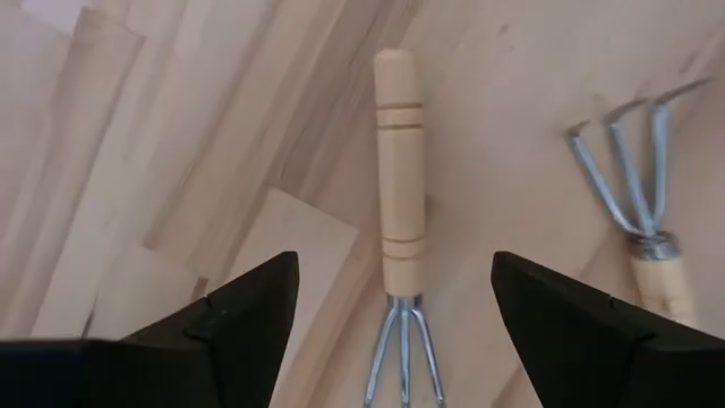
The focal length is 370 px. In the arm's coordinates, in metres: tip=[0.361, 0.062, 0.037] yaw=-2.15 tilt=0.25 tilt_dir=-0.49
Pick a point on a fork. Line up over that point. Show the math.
Fork: pixel (397, 261)
Where the gripper would land: (393, 248)
Offset right in the image ≈ 0.001 m
Offset up in the image ≈ -0.005 m
Image right, in the arm's axes = (cos(yaw), sin(yaw)) = (cos(-2.15), sin(-2.15)) = (-0.547, -0.837)
Image up, in the arm's axes = (-sin(yaw), cos(yaw)) = (0.837, -0.547)
Move = offset right × image right + offset up × image up = 0.001 × (-0.547, -0.837) + (-0.005) × (0.837, -0.547) = (-0.005, 0.002) m
New position = tip + move = (0.361, 0.062) + (-0.005, 0.002) = (0.356, 0.064) m
Distance to move = √((-0.005)² + 0.002²) = 0.005 m
Lined up before the move (within 0.02 m)? 0.005 < 0.02, so yes
